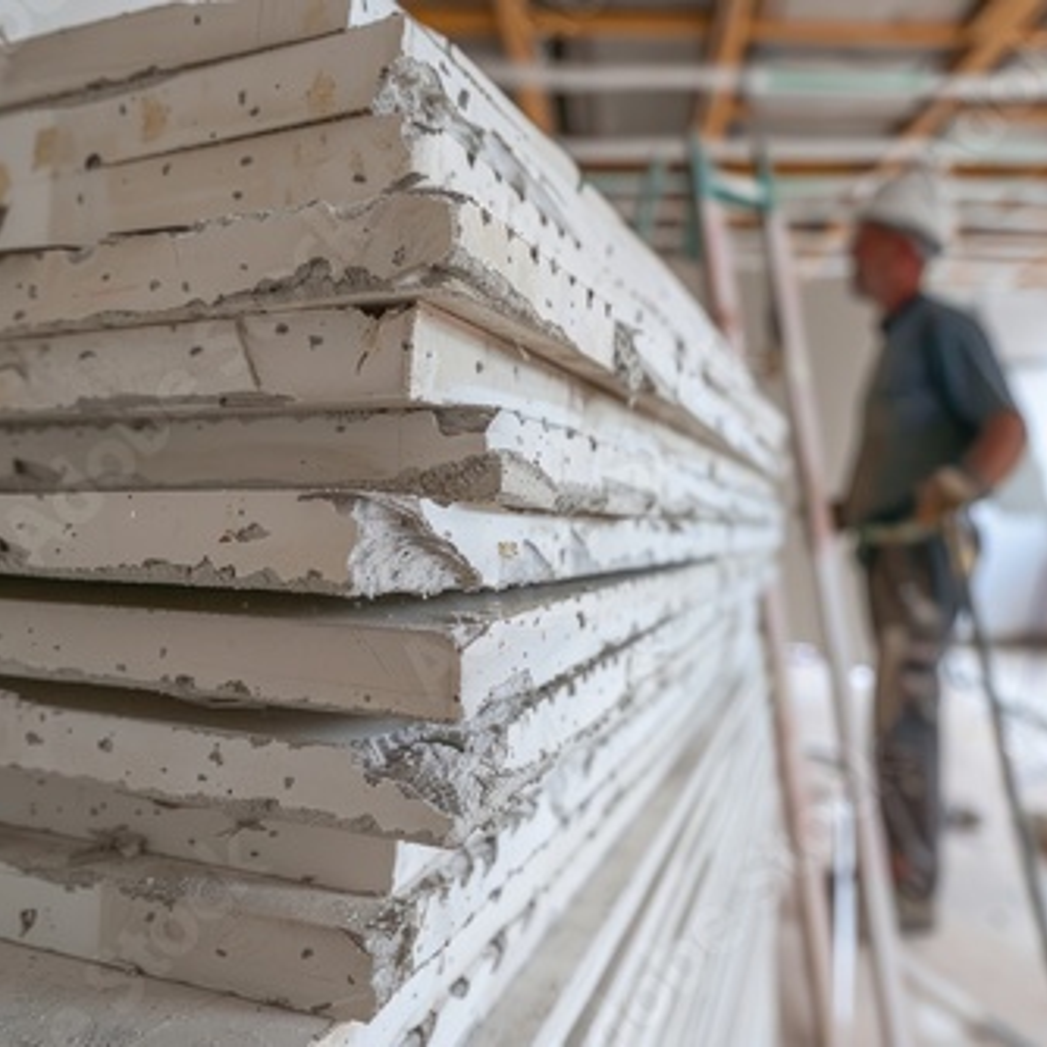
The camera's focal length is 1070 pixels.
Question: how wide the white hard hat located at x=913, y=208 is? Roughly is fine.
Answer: 0.2 m.

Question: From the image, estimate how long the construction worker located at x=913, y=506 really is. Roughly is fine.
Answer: 1.8 m.

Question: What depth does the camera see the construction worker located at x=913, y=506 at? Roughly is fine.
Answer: 2.6 m.

